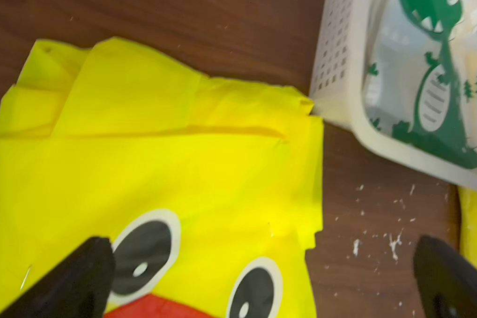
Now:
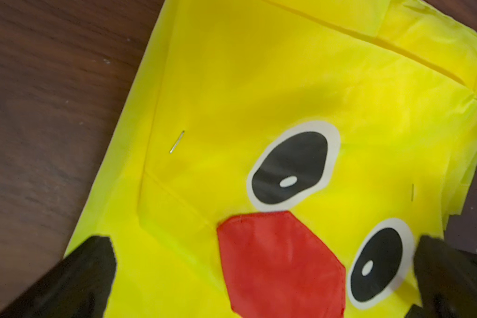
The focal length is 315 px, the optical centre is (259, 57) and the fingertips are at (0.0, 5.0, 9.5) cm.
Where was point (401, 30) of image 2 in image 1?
[210, 111]
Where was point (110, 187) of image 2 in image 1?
out of view
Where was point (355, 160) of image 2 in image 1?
[200, 227]
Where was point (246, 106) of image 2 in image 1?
[81, 224]
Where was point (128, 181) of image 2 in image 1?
out of view
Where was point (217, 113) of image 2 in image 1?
[58, 239]
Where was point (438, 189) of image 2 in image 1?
[290, 219]
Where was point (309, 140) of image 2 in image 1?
[149, 229]
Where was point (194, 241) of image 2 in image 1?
out of view
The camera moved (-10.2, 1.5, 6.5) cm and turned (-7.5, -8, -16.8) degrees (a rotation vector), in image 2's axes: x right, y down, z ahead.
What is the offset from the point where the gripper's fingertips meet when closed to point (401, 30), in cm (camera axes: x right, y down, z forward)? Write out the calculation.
Match in image 1: (210, 111)
Lens distortion: small
Corrected for the turn = (210, 111) rotated by (7.5, 8, 16.8) degrees = (247, 60)
Shift in x = 247 - 401 = -154 px
Pixels from centre = 247 - 259 = -12 px
Depth = (focal length × move right - pixels from centre × move ahead) / shift = (315 × (-10.2) - (-12) × 6.5) / (-154) = (-3213 - (-78)) / (-154) = -3135 / (-154) = 20.4 cm
Right of the camera = (x - centre x) × depth / focal length = (401 - 259) × 20.4 / 315 = 9.2 cm
Down from the camera = (y - centre y) × depth / focal length = (30 - 57) × 20.4 / 315 = -1.7 cm
From the fingertips = (right, down, depth) - fingertips = (9.2, -1.7, 20.4) - (0.0, 5.0, 9.5) = (9.2, -6.7, 10.9) cm
Is that point where the fingertips would close? no
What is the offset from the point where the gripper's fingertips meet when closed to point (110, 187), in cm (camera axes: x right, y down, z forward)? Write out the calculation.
Match in image 1: out of view, so can't triangulate
Estimated depth ≈ 15.8 cm
Right of the camera ≈ -7.5 cm
Down from the camera ≈ 6.1 cm
From the fingertips = (right, down, depth) - fingertips = (-7.5, 6.1, 15.8) - (0.0, 5.0, 9.5) = (-7.5, 1.1, 6.3) cm
Is that point where the fingertips would close? no
